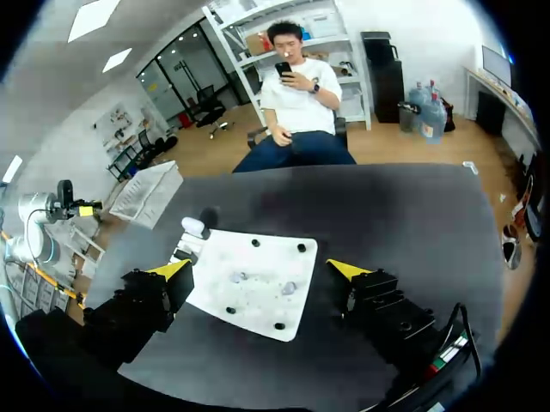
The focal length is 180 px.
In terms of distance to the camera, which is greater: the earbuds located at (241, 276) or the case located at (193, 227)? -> case
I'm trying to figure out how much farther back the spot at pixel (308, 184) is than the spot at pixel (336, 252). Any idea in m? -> 0.11
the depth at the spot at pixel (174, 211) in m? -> 0.49
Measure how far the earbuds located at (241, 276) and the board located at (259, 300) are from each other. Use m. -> 0.05
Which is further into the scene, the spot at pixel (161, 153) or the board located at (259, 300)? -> spot at pixel (161, 153)
